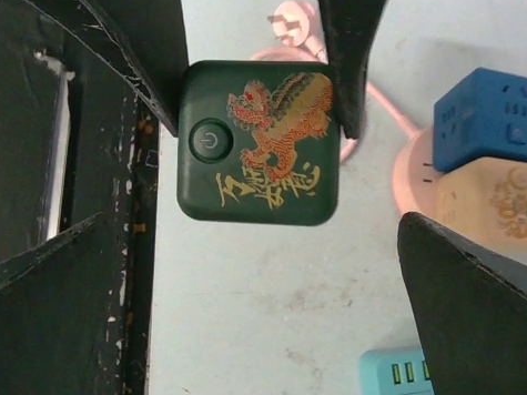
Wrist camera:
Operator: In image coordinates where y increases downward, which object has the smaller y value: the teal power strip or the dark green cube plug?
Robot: the dark green cube plug
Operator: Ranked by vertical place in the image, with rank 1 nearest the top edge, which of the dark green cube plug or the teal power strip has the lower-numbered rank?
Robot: the dark green cube plug
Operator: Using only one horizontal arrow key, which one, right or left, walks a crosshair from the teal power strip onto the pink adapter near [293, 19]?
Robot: left
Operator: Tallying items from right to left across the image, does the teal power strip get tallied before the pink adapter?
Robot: yes
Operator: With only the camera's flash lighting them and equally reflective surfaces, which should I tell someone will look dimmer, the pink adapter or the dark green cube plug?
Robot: the pink adapter
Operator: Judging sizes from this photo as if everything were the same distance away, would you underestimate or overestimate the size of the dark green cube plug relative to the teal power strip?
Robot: overestimate
